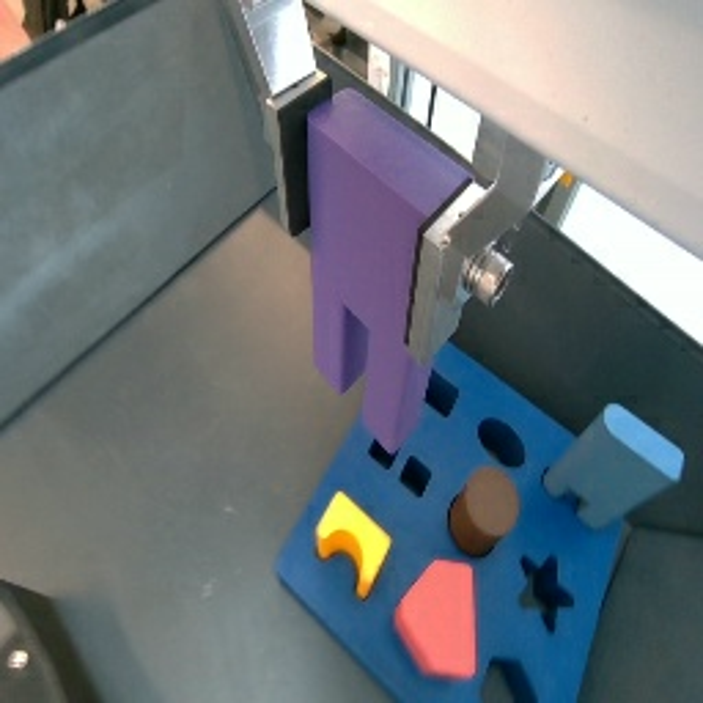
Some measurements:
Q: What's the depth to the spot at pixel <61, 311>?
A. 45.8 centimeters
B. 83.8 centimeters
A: A.
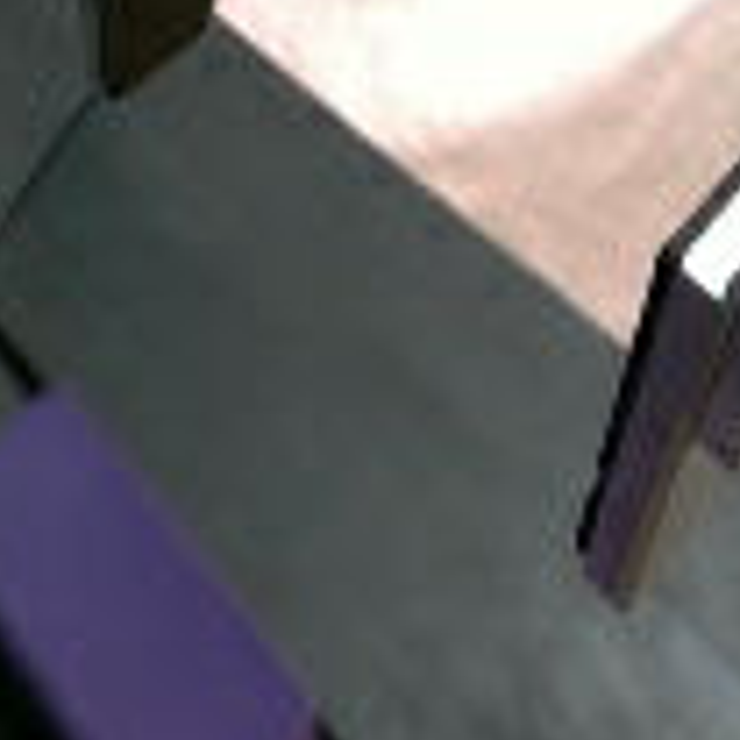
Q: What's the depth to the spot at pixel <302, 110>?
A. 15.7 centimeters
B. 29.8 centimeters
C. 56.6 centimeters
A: C.
